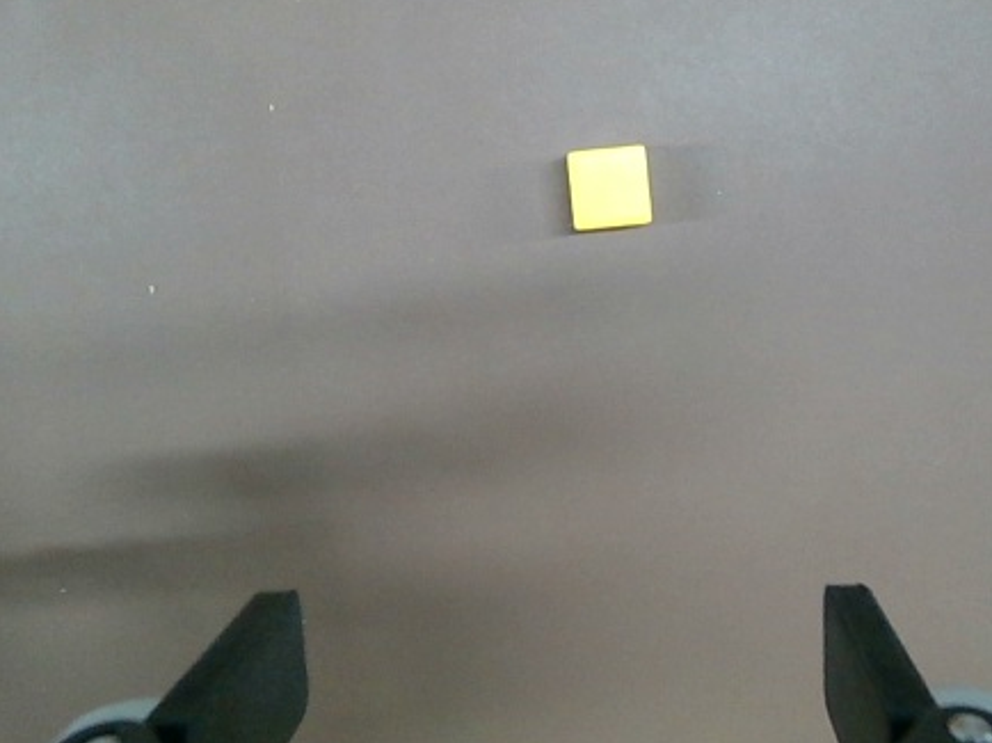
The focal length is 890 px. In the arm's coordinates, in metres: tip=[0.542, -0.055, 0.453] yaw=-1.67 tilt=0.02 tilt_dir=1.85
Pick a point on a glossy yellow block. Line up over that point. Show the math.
Glossy yellow block: at (609, 174)
Spot straight below the gripper: (611, 284)
Offset right in the image ≈ -0.001 m
Offset up in the image ≈ 0.077 m
Image right, in the arm's axes = (cos(yaw), sin(yaw)) = (cos(-1.67), sin(-1.67)) = (-0.099, -0.995)
Image up, in the arm's axes = (-sin(yaw), cos(yaw)) = (0.995, -0.099)
Move = offset right × image right + offset up × image up = -0.001 × (-0.099, -0.995) + 0.077 × (0.995, -0.099) = (0.077, -0.007) m
Goal = tip + move = (0.542, -0.055) + (0.077, -0.007) = (0.619, -0.062) m
Length of the move = √(0.077² + (-0.007)²) = 0.077 m
Lined up before moving (within 0.02 m)? 0.077 ≥ 0.02, so no
